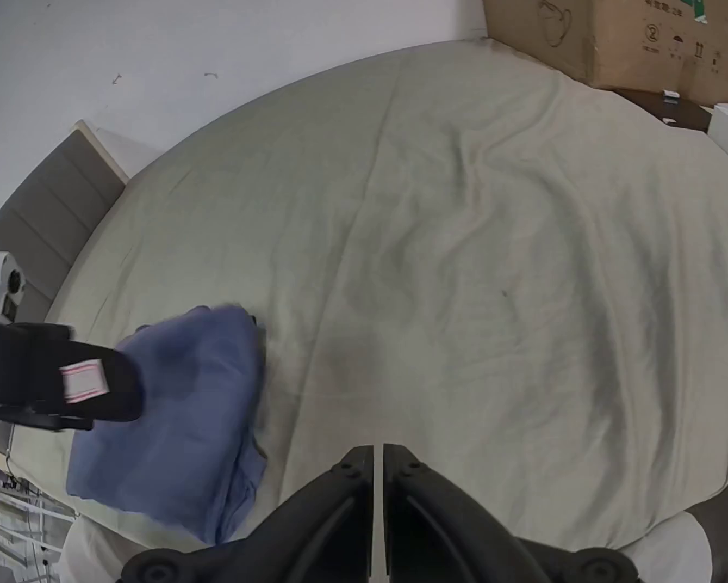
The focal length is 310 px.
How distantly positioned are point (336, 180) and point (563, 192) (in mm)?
252

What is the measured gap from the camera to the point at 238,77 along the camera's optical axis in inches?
33.66

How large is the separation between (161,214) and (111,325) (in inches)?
10.43

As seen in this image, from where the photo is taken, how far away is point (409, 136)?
38.1 centimetres

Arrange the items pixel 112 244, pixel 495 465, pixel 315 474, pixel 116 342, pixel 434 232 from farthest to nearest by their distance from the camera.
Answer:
pixel 112 244
pixel 116 342
pixel 434 232
pixel 315 474
pixel 495 465

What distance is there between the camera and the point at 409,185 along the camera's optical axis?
1.026 ft

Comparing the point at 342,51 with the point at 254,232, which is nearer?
the point at 254,232

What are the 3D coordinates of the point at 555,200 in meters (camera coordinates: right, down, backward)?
(0.178, -0.090, -0.247)

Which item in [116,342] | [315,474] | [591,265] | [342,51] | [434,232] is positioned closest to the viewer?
[315,474]

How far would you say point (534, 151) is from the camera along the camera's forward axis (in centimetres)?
29.8

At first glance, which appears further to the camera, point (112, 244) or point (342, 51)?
point (342, 51)

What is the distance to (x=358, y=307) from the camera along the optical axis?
9.38 inches

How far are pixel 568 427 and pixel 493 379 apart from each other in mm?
57

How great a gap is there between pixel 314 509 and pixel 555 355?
0.175 meters

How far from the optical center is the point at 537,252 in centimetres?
21.9

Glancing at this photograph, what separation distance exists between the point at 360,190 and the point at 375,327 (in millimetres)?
178

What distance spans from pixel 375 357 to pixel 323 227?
0.160 m

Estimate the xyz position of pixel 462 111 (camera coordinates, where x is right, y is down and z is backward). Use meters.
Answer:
(0.142, -0.270, -0.395)

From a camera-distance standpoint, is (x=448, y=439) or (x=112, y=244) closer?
(x=448, y=439)

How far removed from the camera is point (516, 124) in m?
0.340

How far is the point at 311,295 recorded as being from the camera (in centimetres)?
26.0

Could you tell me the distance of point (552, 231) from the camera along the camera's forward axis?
0.746 feet

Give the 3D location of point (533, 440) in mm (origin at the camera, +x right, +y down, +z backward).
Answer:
(98, 84, -146)
